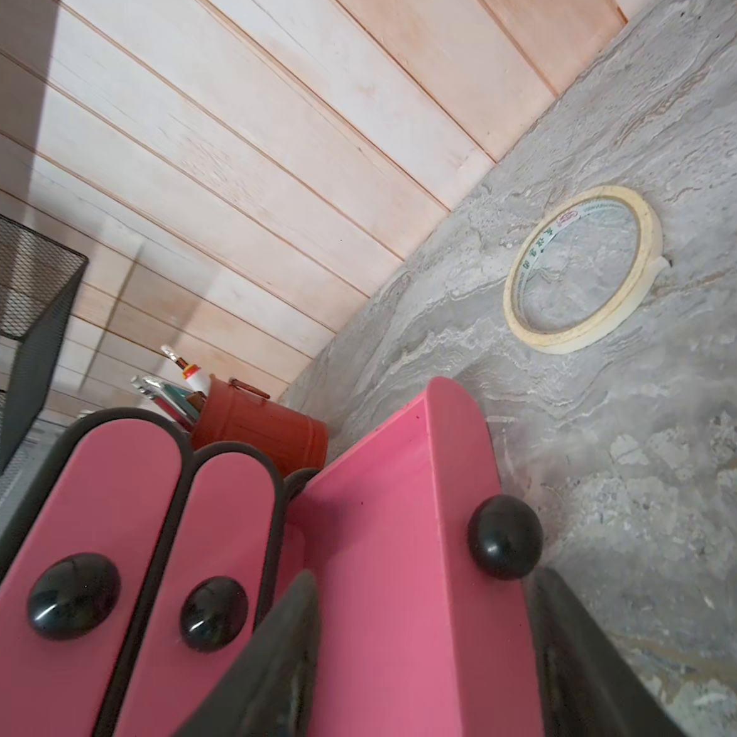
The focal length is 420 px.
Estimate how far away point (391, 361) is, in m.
0.382
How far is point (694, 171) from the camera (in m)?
0.203
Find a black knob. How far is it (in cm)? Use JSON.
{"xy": [74, 594], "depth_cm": 17.0}
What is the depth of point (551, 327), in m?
0.240
